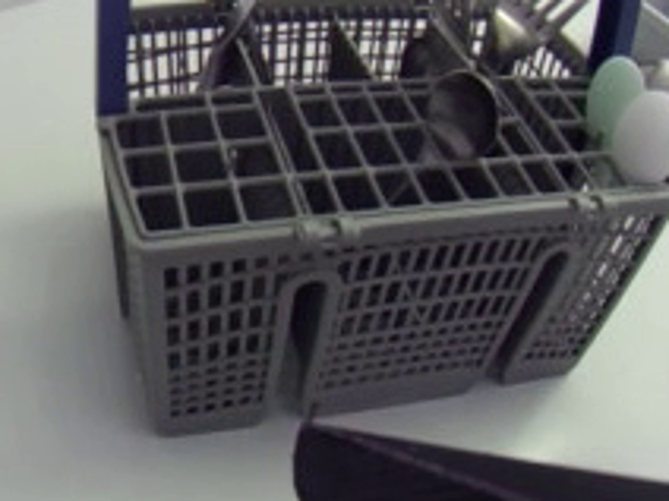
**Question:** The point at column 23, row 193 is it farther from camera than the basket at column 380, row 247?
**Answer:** Yes.

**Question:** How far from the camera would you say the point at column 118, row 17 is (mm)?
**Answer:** ~217mm.

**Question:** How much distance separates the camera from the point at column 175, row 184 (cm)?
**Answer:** ~21.8cm.

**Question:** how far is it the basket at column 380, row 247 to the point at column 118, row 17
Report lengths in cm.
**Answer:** ~11.2cm.

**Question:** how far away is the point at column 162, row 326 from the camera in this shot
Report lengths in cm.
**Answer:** ~23.0cm.

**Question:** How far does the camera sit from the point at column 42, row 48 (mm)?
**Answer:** ~472mm.

